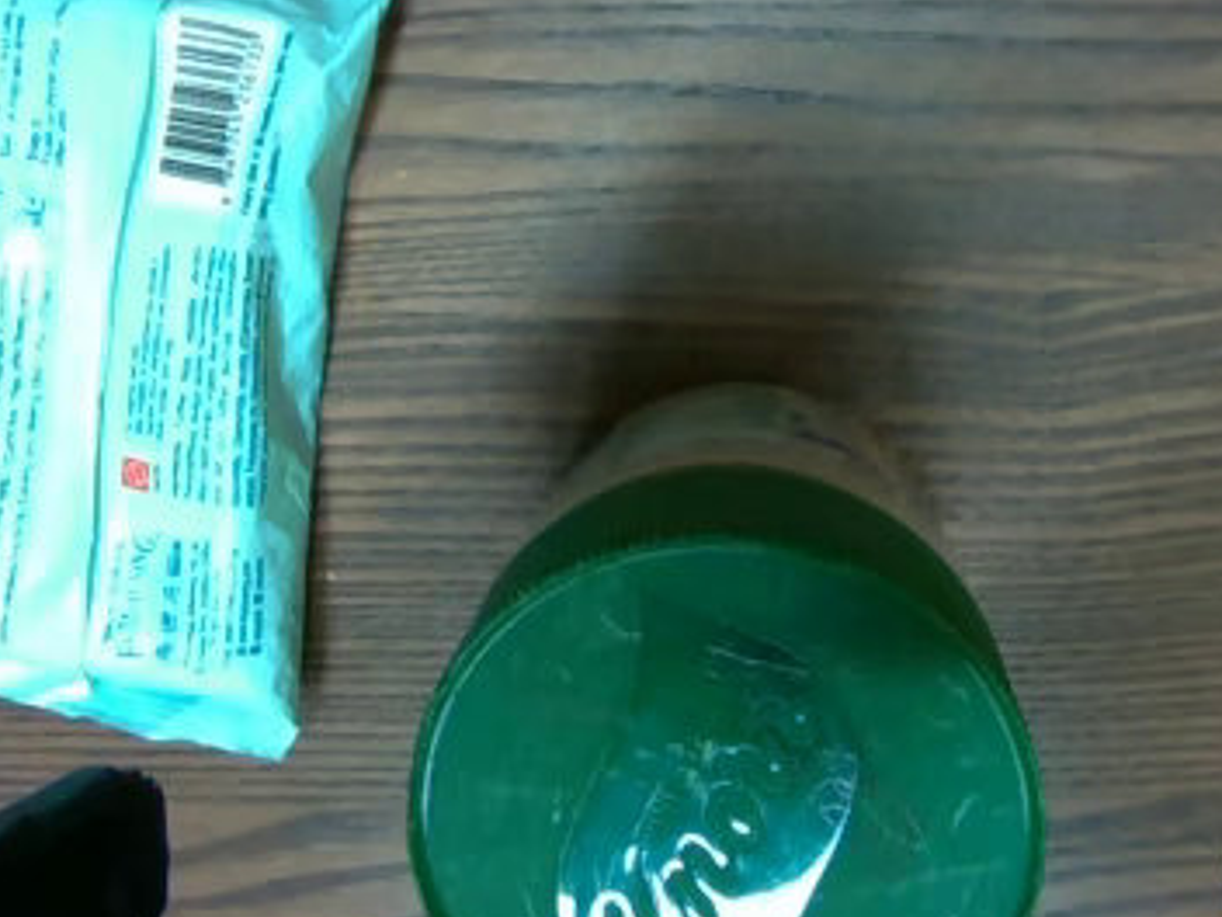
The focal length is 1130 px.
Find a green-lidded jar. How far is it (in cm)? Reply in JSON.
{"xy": [730, 793], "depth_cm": 11.3}
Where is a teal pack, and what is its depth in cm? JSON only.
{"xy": [105, 78], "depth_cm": 16.7}
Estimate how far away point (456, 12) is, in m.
0.180
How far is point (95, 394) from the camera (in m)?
0.173
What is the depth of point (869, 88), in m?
0.179
